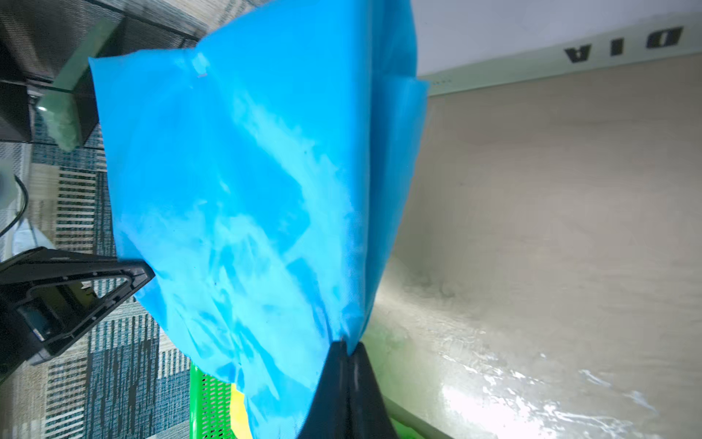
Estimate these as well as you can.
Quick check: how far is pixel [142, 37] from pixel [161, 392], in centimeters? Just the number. 83.6
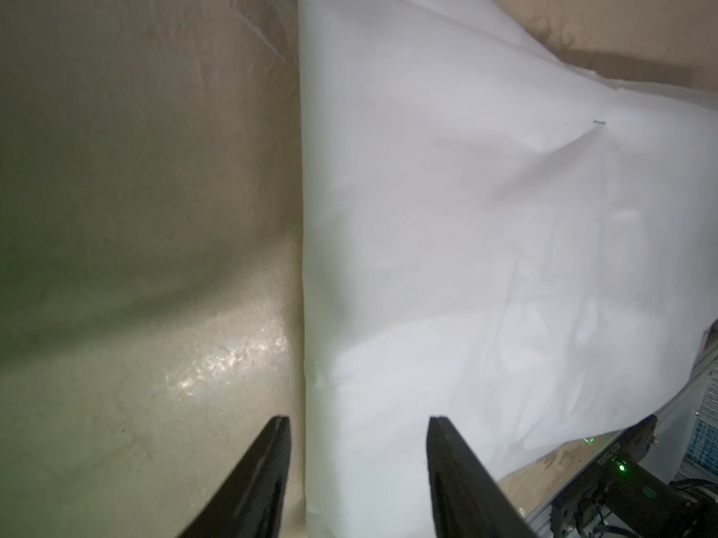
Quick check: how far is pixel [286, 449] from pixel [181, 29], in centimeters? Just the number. 12.0
